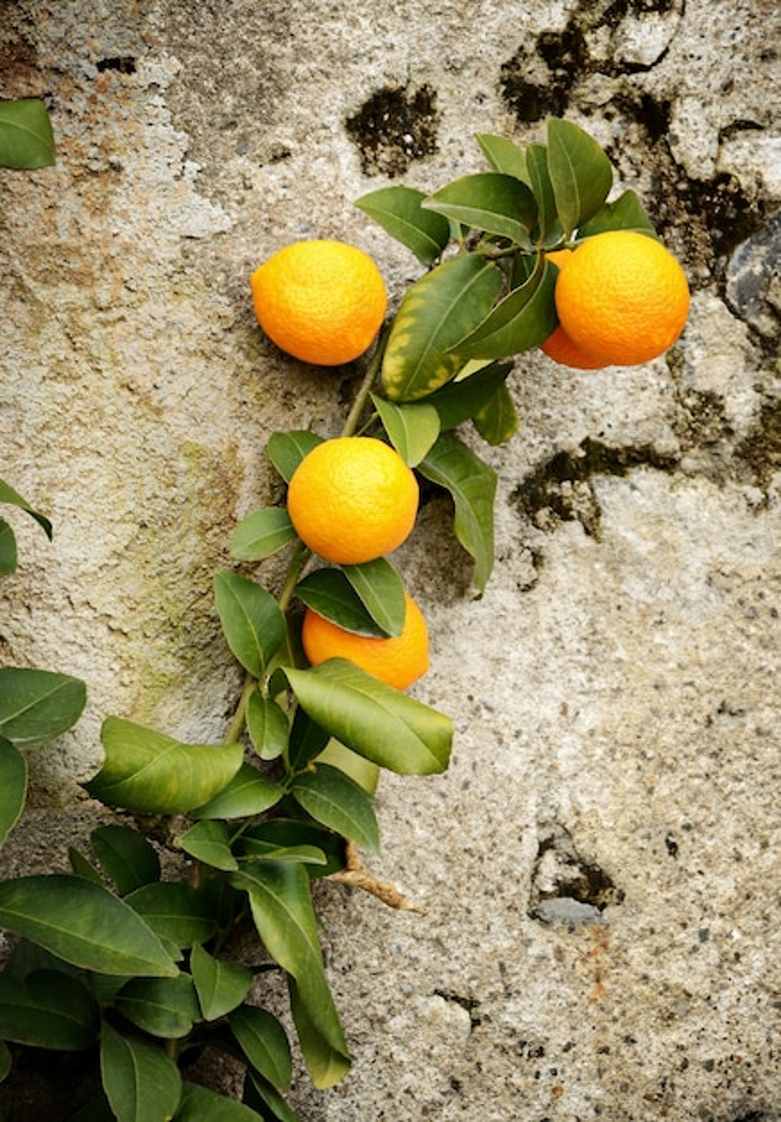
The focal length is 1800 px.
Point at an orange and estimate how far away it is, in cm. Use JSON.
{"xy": [319, 300], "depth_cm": 83.8}
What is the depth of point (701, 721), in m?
0.923
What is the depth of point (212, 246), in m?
0.885
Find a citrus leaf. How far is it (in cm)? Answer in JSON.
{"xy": [294, 941], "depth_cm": 81.1}
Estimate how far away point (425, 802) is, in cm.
91.6
